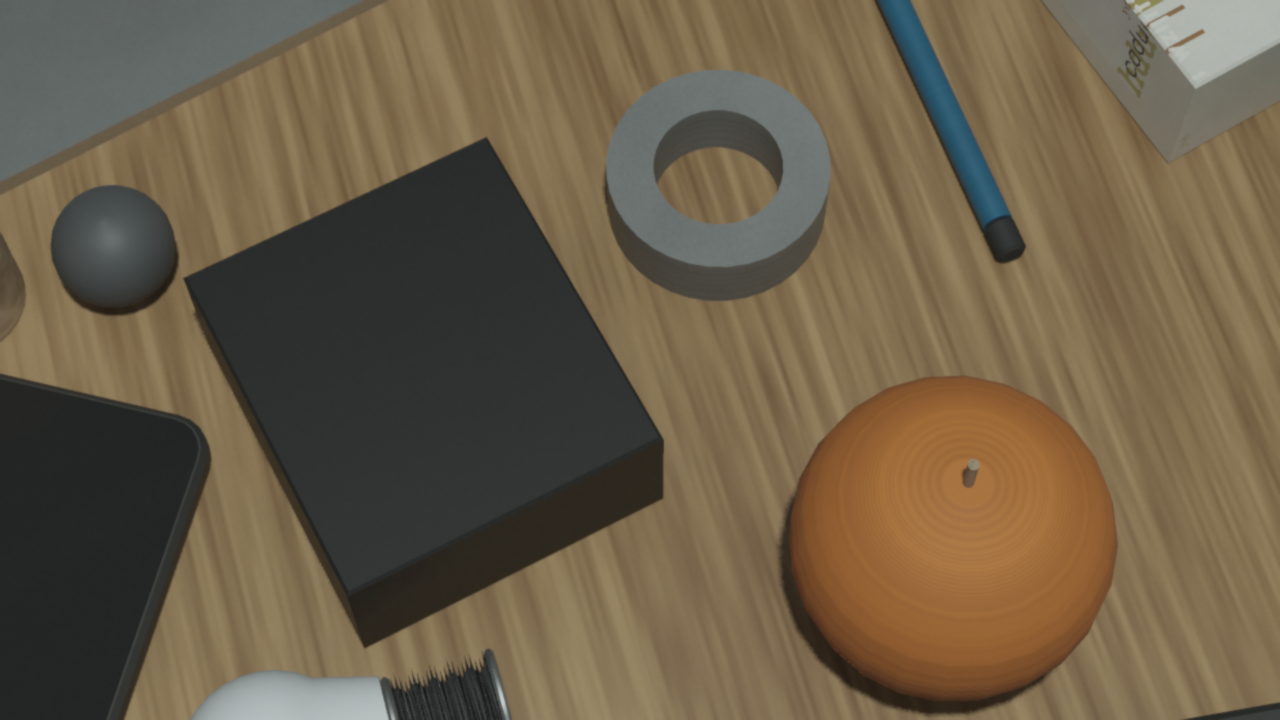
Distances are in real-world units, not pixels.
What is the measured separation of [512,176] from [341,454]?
10.5cm

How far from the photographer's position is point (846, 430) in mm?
564

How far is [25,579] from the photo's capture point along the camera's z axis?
1.965ft

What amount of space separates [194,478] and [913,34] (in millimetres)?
214

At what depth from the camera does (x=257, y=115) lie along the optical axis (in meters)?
0.660

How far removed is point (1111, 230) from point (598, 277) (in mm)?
129

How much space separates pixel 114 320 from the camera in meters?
0.636

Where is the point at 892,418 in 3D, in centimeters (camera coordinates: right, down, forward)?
(5.5, 1.3, 55.7)

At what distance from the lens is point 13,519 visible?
60.5cm

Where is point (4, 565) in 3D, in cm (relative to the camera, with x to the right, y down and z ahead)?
(-14.9, 4.8, 60.0)

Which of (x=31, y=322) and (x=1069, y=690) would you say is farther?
(x=31, y=322)

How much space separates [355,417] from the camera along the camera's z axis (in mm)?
583

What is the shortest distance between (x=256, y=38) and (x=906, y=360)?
0.614 feet

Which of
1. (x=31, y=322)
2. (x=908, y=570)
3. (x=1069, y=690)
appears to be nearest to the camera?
(x=908, y=570)

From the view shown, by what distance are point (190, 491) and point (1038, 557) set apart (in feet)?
0.664

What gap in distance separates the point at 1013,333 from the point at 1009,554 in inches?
4.11

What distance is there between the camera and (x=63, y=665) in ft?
1.937

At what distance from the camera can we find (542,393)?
0.585m

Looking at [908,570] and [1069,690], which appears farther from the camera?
[1069,690]

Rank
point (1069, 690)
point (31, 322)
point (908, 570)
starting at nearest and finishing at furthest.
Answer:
point (908, 570) < point (1069, 690) < point (31, 322)

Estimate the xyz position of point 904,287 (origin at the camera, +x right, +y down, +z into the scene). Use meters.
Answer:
(0.066, -0.018, 0.638)

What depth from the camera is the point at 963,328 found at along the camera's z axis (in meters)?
0.633
